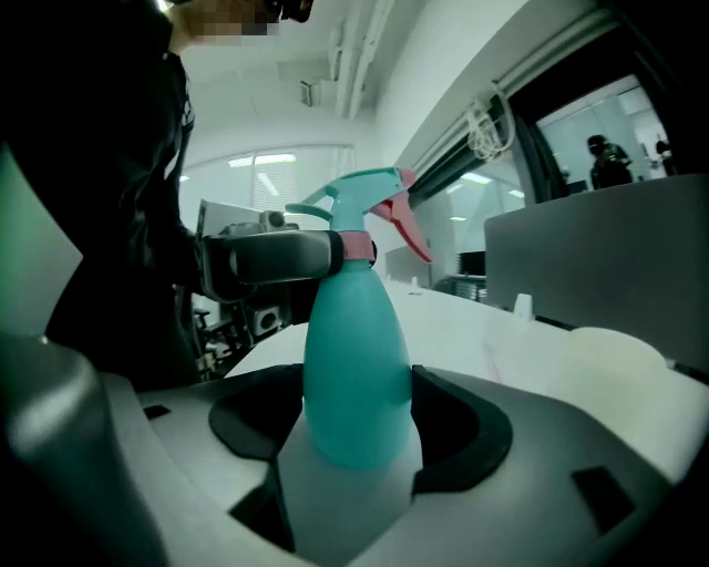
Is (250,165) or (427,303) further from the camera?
(250,165)

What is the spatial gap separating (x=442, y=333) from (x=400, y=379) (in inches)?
10.15

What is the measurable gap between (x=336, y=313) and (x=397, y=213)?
0.240 ft

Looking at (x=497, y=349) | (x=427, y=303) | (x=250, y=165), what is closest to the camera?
(x=497, y=349)

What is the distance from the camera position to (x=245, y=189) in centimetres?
154.1

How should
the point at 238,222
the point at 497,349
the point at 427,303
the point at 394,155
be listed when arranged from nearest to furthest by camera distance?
the point at 238,222, the point at 497,349, the point at 427,303, the point at 394,155

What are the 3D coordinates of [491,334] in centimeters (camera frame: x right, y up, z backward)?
(24.7, -9.2, -25.0)

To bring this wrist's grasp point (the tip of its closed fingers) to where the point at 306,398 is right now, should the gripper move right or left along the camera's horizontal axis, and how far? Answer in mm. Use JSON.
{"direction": "left", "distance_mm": 19}

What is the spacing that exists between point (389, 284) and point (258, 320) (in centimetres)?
107.2

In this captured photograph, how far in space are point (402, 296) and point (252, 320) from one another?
615 mm

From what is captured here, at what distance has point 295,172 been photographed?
62.96 inches

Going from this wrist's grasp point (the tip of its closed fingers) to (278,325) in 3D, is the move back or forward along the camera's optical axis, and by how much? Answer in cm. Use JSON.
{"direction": "forward", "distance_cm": 6.6}

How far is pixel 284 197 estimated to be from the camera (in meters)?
1.63

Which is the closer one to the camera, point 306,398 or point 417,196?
point 306,398

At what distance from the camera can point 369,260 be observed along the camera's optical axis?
0.09 meters

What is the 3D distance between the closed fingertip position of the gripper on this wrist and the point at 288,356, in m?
0.18

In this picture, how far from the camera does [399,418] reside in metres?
0.07

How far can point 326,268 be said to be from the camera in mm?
82

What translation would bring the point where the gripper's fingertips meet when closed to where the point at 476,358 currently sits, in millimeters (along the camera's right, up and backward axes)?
(176, -50, -87)

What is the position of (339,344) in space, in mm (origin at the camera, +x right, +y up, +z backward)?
(-7, -27, -73)

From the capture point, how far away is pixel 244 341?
14.2 centimetres

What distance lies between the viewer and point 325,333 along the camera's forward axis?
0.250 ft

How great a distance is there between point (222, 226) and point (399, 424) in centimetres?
20.0

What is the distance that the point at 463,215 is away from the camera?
146.4 cm

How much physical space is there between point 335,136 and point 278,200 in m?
1.01

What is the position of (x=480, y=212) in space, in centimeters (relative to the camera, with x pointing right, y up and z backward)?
(114.7, 67.2, -126.6)
